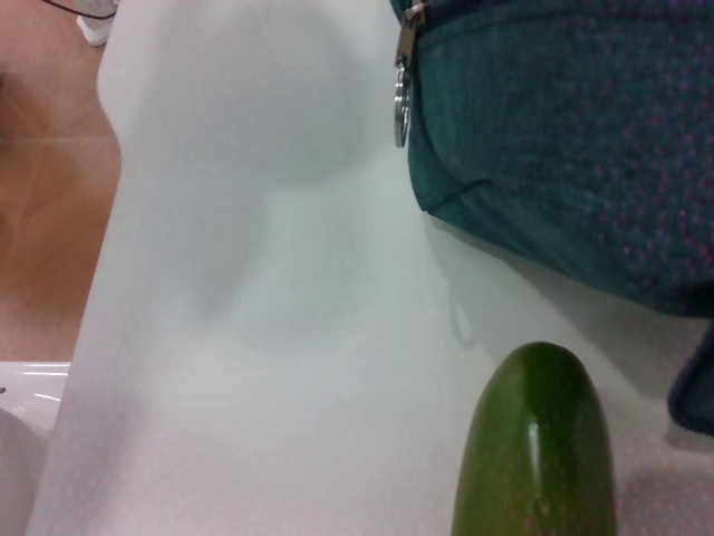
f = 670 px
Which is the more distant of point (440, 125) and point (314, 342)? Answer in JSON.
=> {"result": "point (314, 342)"}
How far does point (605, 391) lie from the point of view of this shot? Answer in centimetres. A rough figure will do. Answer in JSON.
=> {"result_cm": 24}
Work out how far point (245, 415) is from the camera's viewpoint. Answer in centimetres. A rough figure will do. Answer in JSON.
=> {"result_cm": 25}
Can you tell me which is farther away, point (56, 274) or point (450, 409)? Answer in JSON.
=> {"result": "point (56, 274)"}
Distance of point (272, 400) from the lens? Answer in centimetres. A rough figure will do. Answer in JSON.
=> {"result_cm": 25}
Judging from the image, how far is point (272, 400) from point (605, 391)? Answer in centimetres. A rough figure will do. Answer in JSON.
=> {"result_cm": 12}
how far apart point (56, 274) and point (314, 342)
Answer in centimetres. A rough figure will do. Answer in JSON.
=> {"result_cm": 126}
